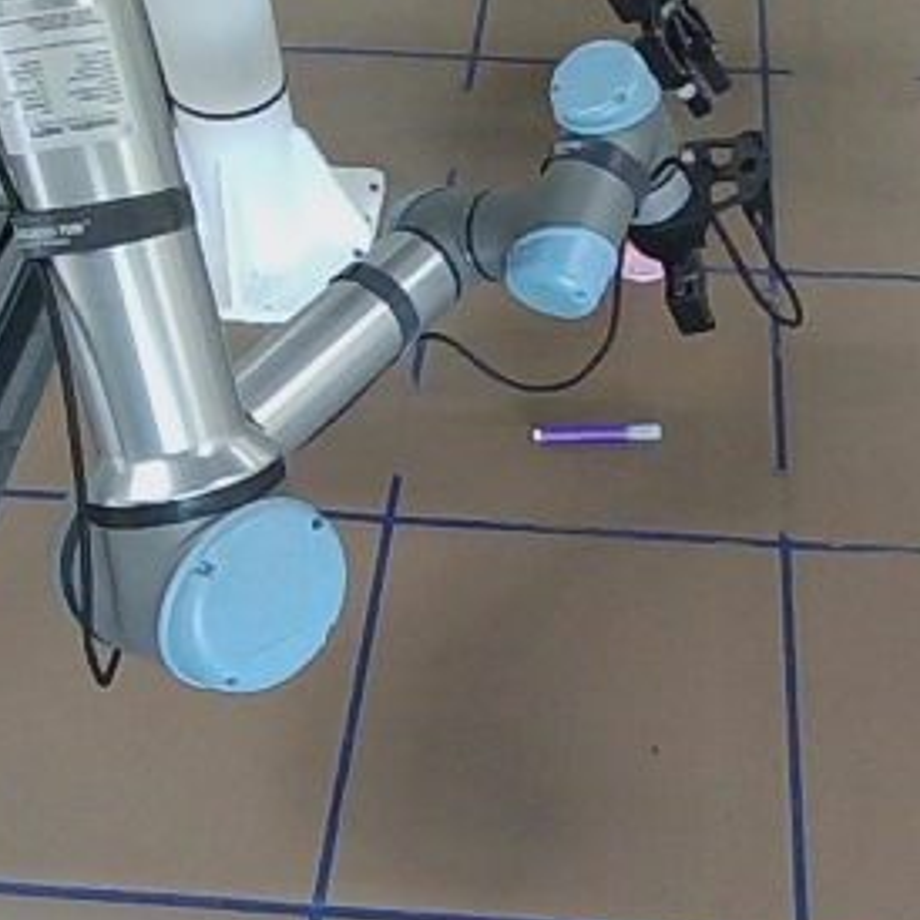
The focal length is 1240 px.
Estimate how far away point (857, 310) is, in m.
1.441
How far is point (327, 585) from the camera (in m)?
0.736
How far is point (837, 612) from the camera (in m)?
1.193
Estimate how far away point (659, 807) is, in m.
1.078
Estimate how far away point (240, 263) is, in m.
1.389
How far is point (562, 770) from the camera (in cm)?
109.6
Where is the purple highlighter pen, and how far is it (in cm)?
(619, 434), 131.4 cm
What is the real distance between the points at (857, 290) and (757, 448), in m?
0.284
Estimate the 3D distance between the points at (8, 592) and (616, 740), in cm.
60.4
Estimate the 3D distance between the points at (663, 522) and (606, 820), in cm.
33.1
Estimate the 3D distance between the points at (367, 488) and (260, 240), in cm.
34.8
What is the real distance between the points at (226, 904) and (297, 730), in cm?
16.6
